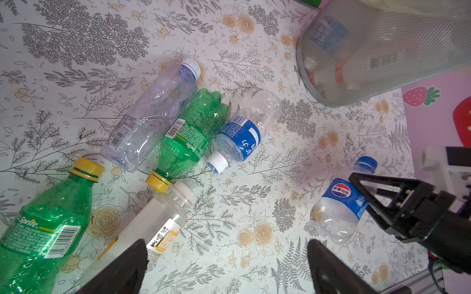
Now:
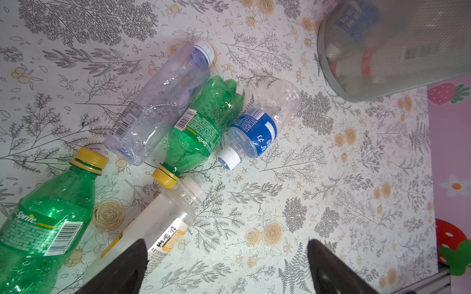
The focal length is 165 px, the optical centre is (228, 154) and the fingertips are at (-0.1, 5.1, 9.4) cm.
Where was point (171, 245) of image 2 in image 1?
[165, 246]
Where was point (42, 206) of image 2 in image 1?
[42, 212]
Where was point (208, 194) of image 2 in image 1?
[200, 198]
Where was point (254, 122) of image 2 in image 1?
[238, 128]
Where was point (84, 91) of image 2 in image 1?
[82, 107]
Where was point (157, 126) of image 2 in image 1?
[149, 136]
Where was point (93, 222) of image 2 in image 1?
[90, 228]
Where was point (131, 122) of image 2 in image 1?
[125, 133]
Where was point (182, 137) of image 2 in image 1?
[172, 144]
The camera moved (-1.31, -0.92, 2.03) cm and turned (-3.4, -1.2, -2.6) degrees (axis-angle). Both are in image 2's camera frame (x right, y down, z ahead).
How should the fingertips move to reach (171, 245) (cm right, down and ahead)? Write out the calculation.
In image 1: (165, 246)
Lens distortion: small
Corrected for the turn = (165, 246) rotated by (3.4, 1.2, 2.6) degrees = (167, 230)
Parallax in y = 230 - 245 = -15 px
Pixels from centre = 230 - 154 = 76 px
Depth = (focal length · move down - pixels from centre · move ahead) / parallax = (165 · (-0.92) - 76 · 2.03) / (-15) = (-151.8 - 154.28) / (-15) = -306.08 / (-15) = 20.4 cm
Right of the camera ≈ -7.0 cm
Down from the camera ≈ 10.5 cm
From the fingertips = (right, down, depth) - fingertips = (-7.0, 10.5, 20.4) - (-0.1, 5.1, 9.4) = (-6.9, 5.4, 11.0) cm
Would closing now pinch that exact spot? no
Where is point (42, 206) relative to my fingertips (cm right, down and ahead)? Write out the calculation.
In image 1: (42, 212)
Lens distortion: small
Corrected for the turn = (42, 212) rotated by (3.4, 1.2, 2.6) degrees = (51, 192)
Parallax in y = 192 - 206 = -14 px
Pixels from centre = 192 - 154 = 38 px
Depth = (focal length · move down - pixels from centre · move ahead) / parallax = (165 · (-0.92) - 38 · 2.03) / (-14) = (-151.8 - 77.14) / (-14) = -228.94 / (-14) = 16.4 cm
Right of the camera ≈ -18.6 cm
Down from the camera ≈ 4.8 cm
From the fingertips = (right, down, depth) - fingertips = (-18.6, 4.8, 16.4) - (-0.1, 5.1, 9.4) = (-18.5, -0.3, 7.0) cm
Would closing now pinch that exact spot? no
